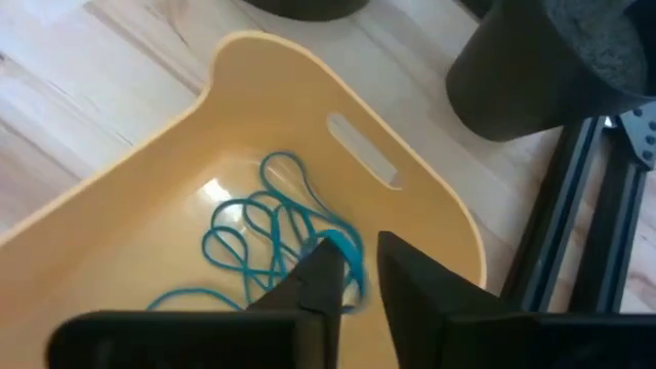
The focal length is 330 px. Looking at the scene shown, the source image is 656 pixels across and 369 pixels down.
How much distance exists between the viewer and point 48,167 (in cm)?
16.9

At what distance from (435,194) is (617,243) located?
8.27 inches

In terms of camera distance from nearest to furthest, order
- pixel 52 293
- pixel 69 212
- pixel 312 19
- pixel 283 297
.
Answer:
pixel 283 297
pixel 69 212
pixel 52 293
pixel 312 19

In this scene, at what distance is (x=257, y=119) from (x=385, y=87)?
0.119 metres

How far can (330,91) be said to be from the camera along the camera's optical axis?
0.144 meters

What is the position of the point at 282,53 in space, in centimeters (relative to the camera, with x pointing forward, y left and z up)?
(13.8, 2.0, 5.6)

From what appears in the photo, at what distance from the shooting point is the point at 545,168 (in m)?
0.280

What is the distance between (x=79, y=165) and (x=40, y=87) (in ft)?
0.163

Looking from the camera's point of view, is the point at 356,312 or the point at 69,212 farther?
the point at 356,312

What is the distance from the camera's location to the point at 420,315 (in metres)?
0.069

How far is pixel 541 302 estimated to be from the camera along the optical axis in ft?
0.706

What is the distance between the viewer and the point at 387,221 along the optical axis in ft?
0.575

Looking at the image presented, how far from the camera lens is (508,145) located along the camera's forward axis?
0.274 meters

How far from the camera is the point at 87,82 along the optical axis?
7.35 inches

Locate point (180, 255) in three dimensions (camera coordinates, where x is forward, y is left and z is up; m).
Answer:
(0.172, 0.077, -0.035)

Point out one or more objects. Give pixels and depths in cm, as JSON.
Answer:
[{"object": "yellow-orange bin", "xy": [154, 214], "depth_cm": 17.5}]

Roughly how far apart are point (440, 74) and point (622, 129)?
0.167 metres
